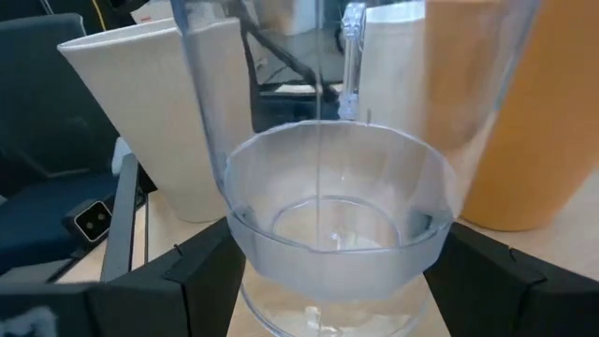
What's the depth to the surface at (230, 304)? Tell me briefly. Close to 8.5 cm.
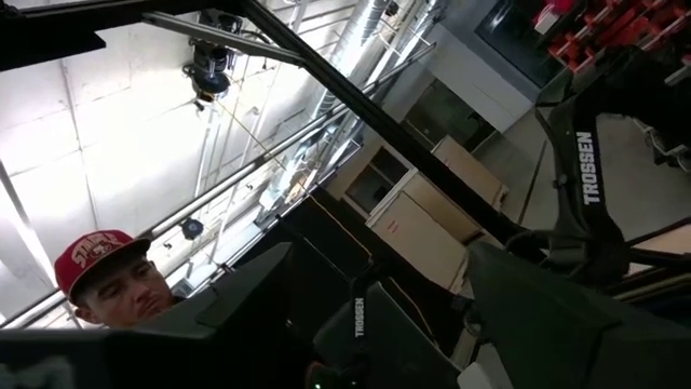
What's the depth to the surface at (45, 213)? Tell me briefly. Close to 254.0 cm.
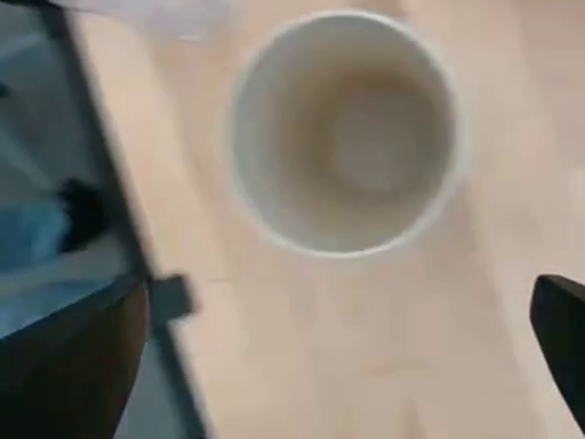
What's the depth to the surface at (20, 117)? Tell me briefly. Close to 128.7 cm.
